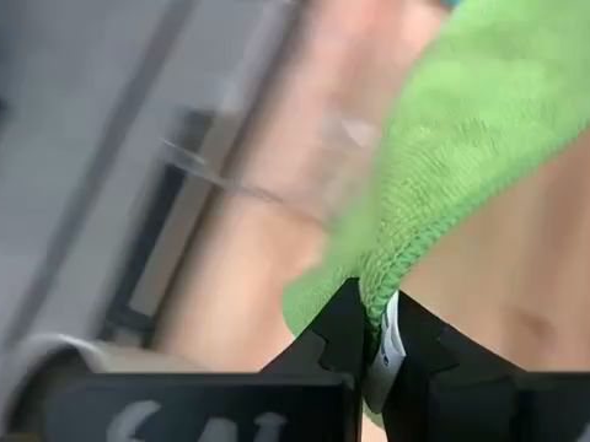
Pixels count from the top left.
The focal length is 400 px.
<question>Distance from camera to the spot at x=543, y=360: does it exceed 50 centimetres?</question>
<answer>No</answer>
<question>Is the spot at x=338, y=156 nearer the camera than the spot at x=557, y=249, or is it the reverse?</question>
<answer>spot at x=557, y=249</answer>
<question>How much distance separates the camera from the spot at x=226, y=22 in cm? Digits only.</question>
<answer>188.1</answer>
